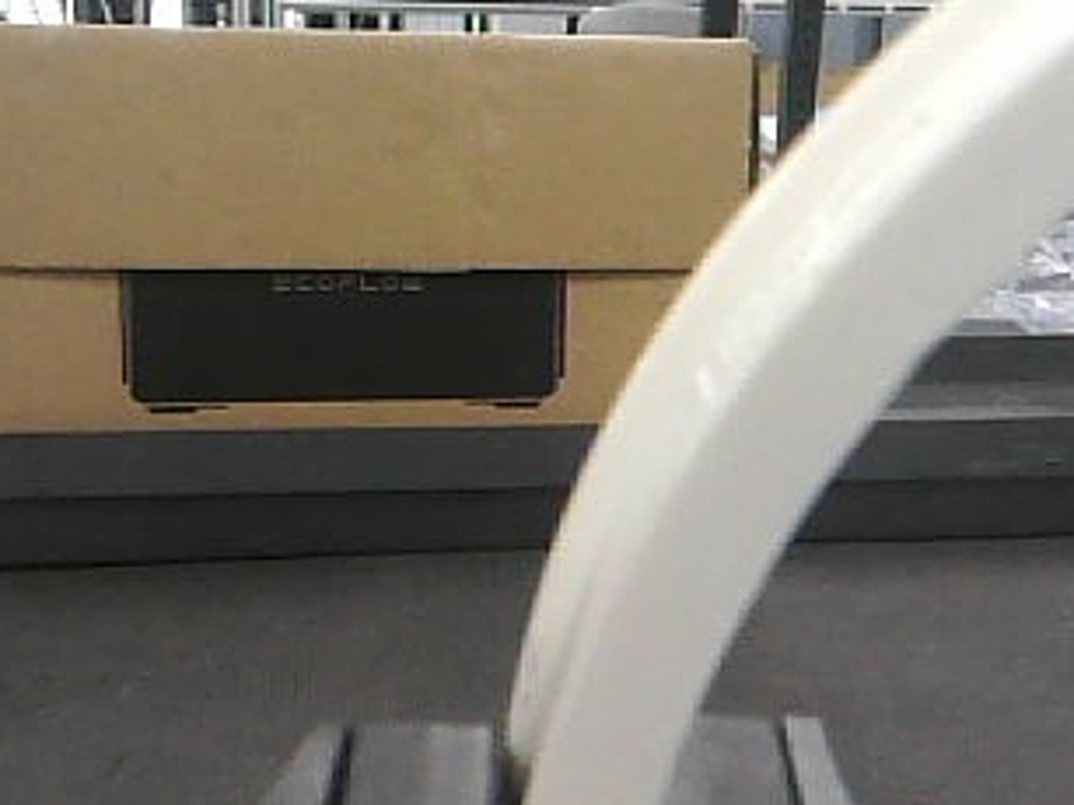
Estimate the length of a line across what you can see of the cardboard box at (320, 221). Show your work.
Actual span ≈ 21.2 cm
Edges: (320, 33), (320, 425)
Apparent span = 425 - 33 = 392 px
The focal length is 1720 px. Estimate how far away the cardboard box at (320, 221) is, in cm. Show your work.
Distance = focal length · actual span / apparent span = 1720 · 21.2 / 392 = 93.0 cm
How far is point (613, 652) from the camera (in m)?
0.084
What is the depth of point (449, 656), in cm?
85.4
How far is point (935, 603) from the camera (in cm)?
93.3
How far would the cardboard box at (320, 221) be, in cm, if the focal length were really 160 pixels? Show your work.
Distance = focal length · actual span / apparent span = 160 · 21.2 / 392 = 8.7 cm
